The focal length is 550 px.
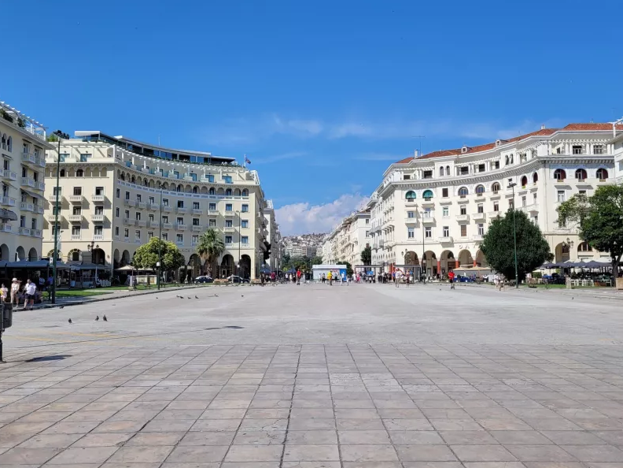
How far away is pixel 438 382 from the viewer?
801 cm

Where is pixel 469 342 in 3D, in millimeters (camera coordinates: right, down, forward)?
(3646, 2499, 12707)

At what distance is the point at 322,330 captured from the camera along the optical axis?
609 inches

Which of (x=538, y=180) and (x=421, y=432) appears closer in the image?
(x=421, y=432)

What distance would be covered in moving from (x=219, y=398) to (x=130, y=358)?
413 cm

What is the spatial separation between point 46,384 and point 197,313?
14519mm

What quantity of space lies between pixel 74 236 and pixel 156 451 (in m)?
77.7

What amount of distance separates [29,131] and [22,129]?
241cm

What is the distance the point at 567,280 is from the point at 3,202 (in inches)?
2059

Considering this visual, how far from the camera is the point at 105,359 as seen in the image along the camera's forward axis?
404 inches

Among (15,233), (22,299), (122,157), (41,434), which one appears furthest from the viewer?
(122,157)

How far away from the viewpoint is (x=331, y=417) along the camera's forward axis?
6.00 m

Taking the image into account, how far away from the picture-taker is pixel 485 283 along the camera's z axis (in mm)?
74434

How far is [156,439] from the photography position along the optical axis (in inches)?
208

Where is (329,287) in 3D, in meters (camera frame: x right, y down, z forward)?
(2.06, 6.17, 63.89)

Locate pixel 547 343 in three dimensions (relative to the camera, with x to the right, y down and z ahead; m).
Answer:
(5.35, 2.47, 12.48)

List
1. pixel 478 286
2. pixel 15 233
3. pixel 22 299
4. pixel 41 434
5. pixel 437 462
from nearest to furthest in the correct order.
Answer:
pixel 437 462 → pixel 41 434 → pixel 22 299 → pixel 15 233 → pixel 478 286

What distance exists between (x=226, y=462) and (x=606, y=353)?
9077 millimetres

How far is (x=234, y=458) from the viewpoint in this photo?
4700 mm

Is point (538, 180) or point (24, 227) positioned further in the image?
point (538, 180)

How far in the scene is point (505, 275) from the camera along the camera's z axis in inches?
2585

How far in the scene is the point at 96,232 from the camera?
7584cm
